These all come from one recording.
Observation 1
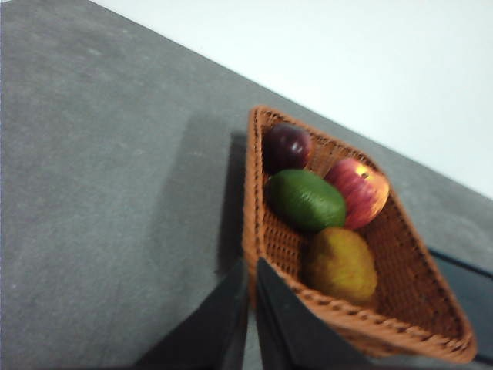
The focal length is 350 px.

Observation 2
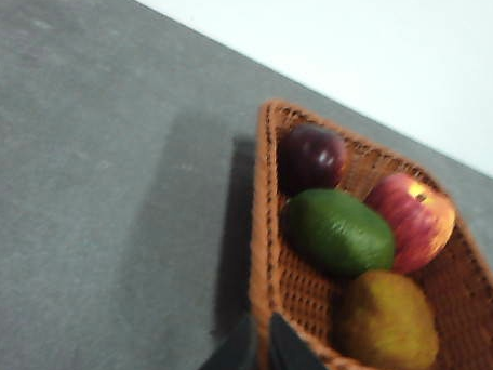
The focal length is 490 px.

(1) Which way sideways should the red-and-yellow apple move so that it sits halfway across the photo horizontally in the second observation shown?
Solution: left
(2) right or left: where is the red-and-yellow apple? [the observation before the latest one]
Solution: right
